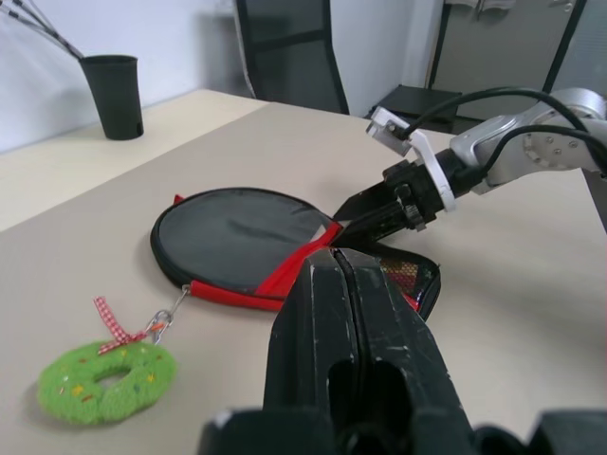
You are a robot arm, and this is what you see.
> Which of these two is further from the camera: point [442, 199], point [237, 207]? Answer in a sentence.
Point [237, 207] is the more distant one.
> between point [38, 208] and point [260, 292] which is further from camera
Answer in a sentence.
Point [38, 208] sits farther back.
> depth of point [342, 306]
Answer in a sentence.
It's about 6.7 cm away.
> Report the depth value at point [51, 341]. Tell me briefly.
Looks like 27.1 cm.
